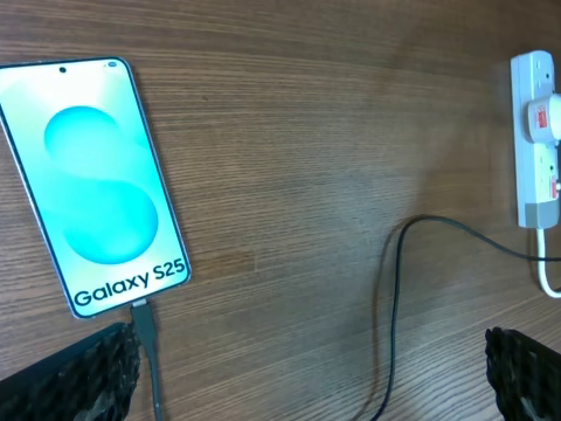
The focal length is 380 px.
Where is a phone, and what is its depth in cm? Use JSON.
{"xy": [69, 109], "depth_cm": 21.4}
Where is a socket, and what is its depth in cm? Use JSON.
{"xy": [532, 66], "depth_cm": 42.2}
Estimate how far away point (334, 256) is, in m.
0.318
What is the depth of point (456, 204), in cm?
39.6
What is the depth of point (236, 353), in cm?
27.6
